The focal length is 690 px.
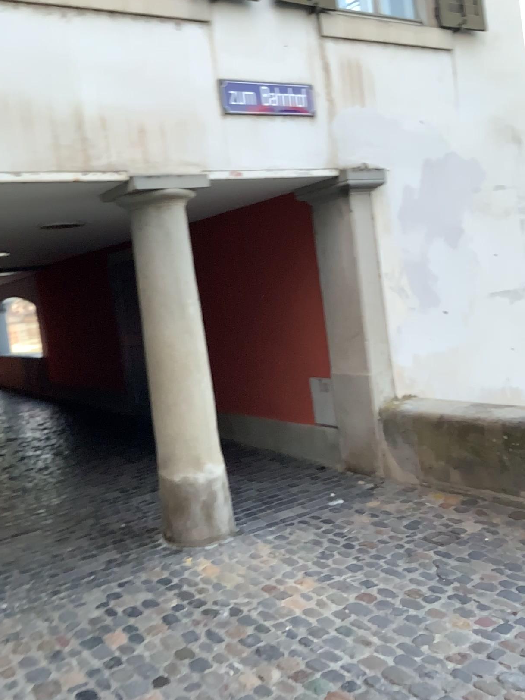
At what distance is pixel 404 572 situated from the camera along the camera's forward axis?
3.56m

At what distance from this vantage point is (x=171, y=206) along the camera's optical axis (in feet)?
13.5

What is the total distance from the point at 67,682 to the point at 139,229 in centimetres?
244

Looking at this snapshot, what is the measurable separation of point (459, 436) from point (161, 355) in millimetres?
1984

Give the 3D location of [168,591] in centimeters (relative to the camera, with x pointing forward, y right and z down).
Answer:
(361, -49, 124)

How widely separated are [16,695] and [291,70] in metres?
3.96

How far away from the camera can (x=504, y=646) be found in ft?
9.22

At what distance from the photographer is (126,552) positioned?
13.7ft

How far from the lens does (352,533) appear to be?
4141 millimetres

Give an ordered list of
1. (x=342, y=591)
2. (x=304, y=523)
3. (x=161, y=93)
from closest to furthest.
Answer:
(x=342, y=591)
(x=161, y=93)
(x=304, y=523)

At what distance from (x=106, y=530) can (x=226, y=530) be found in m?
0.85

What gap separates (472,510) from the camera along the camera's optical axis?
4.27m

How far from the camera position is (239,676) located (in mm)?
2795

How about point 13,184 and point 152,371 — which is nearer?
point 13,184

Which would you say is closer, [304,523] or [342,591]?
[342,591]

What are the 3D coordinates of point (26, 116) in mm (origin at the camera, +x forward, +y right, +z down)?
(3599, -1246, -1230)

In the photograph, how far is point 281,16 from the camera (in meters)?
4.61

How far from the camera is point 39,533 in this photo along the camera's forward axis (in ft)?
15.3

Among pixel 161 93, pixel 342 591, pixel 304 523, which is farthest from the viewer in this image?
pixel 304 523

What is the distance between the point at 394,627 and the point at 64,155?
2.87m

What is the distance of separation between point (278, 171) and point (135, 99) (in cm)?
108

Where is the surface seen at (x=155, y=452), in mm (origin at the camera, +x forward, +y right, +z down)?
(4271, -658, 629)
